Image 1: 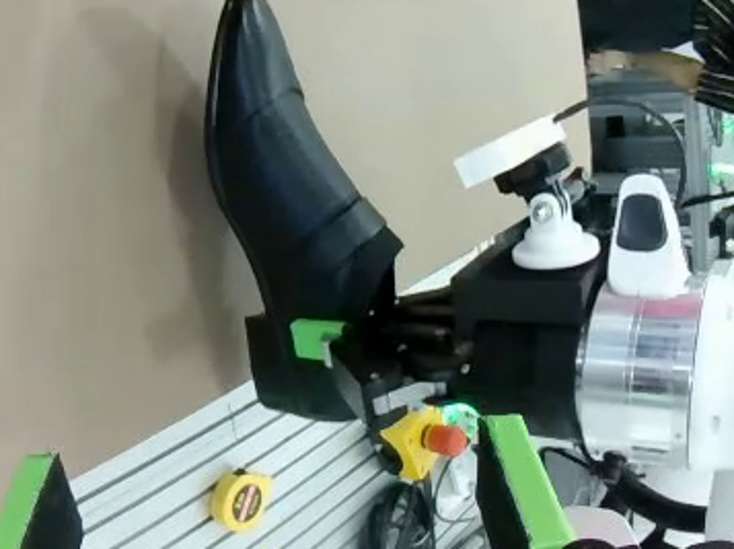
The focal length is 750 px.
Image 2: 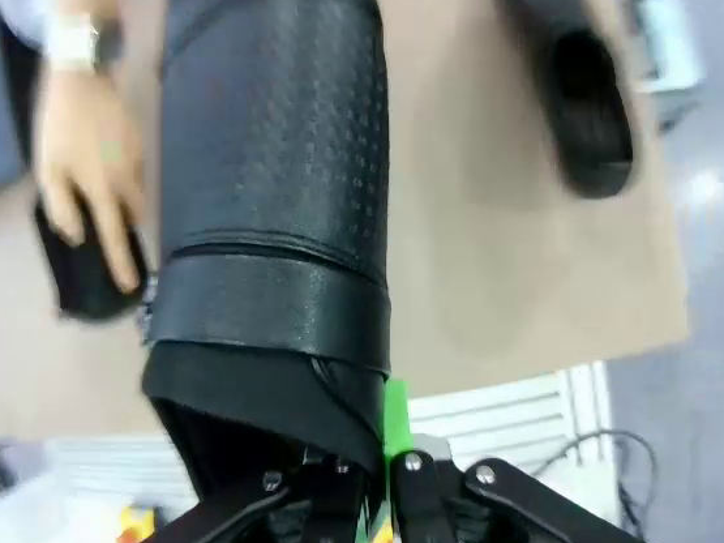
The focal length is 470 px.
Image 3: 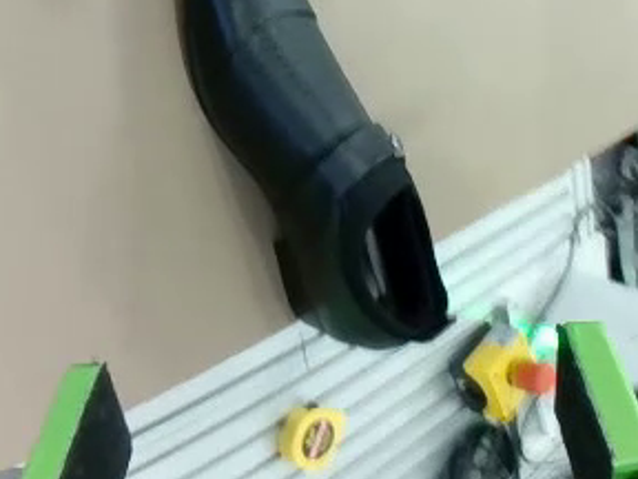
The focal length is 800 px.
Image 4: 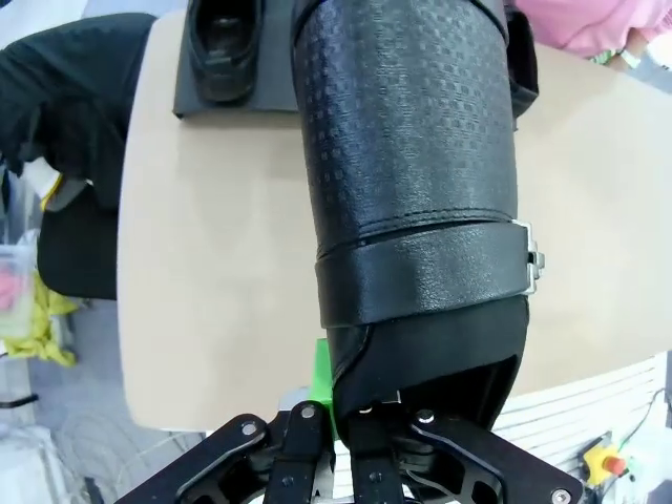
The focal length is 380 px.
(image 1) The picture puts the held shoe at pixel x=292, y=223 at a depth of 41.6 centimeters.
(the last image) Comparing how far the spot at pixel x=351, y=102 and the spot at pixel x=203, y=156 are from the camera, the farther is the spot at pixel x=203, y=156.
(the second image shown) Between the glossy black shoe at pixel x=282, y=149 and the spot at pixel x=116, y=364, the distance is 54.7 centimeters.
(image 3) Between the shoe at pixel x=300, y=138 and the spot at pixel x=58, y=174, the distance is 12.8 centimeters.
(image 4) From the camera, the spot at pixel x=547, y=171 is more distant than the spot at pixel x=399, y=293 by 43.2 centimeters.
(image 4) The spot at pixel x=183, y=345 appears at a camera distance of 42.3 centimeters.
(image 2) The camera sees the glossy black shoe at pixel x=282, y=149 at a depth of 10.6 centimeters.
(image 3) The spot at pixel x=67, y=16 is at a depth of 38.6 centimeters.
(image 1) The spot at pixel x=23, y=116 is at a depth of 37.0 centimeters.
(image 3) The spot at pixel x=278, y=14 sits 42.1 centimeters from the camera.
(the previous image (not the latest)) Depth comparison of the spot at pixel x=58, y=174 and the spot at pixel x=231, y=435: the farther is the spot at pixel x=231, y=435.
